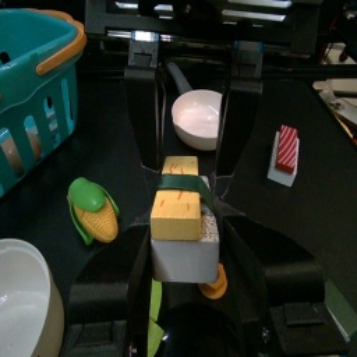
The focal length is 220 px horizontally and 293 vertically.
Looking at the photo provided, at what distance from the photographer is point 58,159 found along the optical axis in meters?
0.342

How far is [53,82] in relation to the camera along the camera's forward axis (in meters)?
0.287

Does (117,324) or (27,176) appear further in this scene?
(27,176)

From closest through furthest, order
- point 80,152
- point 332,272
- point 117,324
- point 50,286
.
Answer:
point 117,324
point 50,286
point 332,272
point 80,152

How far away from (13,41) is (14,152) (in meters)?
0.172

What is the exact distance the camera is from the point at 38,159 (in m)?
0.318

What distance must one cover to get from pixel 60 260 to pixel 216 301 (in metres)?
0.180

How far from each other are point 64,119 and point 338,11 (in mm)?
831

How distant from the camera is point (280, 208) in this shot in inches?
11.95

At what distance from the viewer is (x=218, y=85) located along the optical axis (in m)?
0.492

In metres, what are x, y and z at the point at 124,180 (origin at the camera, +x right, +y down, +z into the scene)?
(-0.080, 0.000, 0.323)

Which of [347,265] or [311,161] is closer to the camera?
[347,265]

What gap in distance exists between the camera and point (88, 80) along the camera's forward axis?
486 mm

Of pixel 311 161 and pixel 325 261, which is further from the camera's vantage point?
pixel 311 161

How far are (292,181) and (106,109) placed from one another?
34.2 centimetres

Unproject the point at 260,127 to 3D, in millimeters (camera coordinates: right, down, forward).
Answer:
(151, -75, 409)

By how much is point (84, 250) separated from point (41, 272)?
55 mm

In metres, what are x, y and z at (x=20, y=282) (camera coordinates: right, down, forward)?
(-0.161, 0.077, 0.219)

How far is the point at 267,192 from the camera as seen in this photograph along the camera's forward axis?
0.321 meters

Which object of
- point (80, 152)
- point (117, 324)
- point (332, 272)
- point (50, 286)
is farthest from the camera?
point (80, 152)

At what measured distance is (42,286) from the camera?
0.721 feet

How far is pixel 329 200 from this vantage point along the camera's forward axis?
31.3 cm

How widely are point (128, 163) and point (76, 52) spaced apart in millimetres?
135
